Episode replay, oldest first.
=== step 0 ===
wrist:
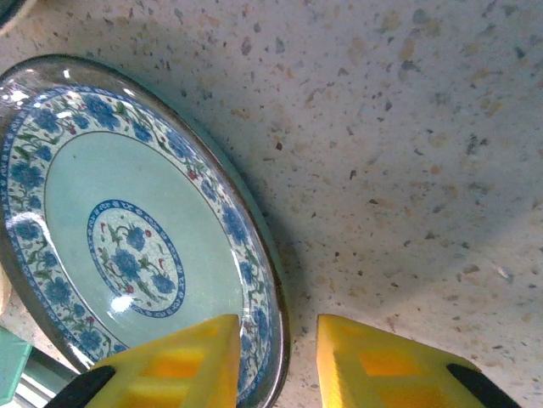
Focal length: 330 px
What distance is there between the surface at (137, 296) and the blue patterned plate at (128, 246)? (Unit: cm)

2.4 centimeters

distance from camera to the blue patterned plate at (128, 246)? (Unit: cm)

13.6 centimeters

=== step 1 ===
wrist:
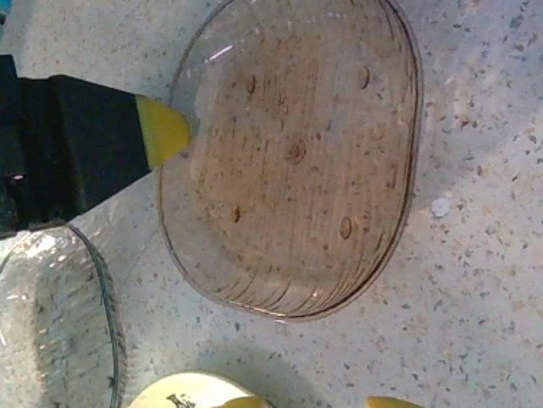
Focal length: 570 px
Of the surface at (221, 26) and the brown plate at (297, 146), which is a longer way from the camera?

The surface at (221, 26)

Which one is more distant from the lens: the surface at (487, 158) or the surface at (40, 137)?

The surface at (40, 137)

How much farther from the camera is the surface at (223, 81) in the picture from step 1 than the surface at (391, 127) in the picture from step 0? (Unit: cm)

21.3 centimeters

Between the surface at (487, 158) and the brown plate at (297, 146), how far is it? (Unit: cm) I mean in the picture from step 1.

8.8 centimeters

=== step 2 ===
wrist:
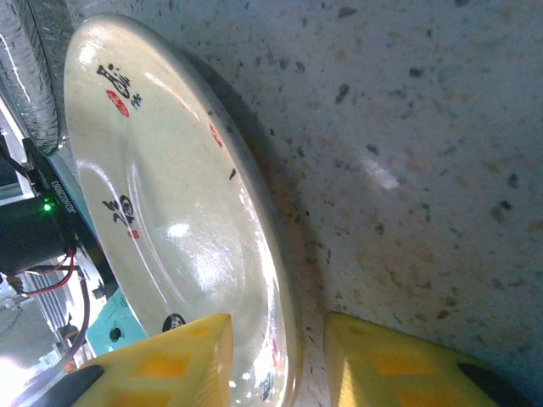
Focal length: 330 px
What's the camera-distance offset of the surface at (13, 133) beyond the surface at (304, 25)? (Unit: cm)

36.5 centimeters

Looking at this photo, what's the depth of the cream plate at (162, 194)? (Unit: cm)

13.9 centimeters

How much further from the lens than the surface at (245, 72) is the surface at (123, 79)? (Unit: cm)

3.4 centimeters

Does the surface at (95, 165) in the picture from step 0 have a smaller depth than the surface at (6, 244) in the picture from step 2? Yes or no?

Yes

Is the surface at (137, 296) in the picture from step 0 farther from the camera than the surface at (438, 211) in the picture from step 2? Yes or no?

Yes

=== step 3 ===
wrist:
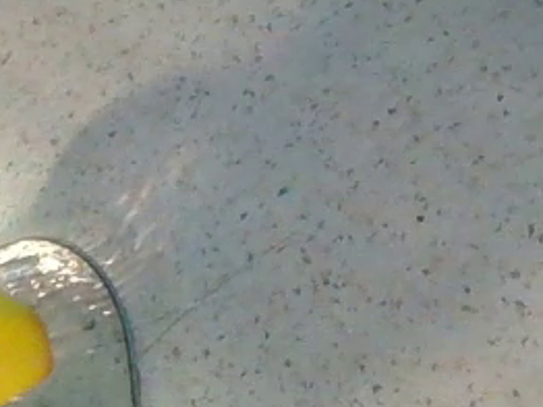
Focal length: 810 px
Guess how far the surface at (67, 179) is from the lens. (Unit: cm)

35.8 centimeters

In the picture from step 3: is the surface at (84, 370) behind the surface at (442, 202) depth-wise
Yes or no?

Yes

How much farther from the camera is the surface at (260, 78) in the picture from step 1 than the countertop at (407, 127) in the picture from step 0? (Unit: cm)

19.8 centimeters

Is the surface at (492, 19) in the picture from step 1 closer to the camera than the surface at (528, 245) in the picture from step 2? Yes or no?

No

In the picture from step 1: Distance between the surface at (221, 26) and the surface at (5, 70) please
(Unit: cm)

11.7 centimeters

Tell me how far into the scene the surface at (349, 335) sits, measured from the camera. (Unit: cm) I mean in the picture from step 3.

27.5 centimeters

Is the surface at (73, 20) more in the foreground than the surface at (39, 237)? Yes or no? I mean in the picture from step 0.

Yes

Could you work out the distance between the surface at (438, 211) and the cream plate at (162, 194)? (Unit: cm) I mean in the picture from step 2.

11.0 centimeters

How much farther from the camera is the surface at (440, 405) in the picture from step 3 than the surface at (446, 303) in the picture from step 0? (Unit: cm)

16.8 centimeters

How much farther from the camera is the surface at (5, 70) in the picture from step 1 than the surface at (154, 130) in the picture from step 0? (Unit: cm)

11.1 centimeters

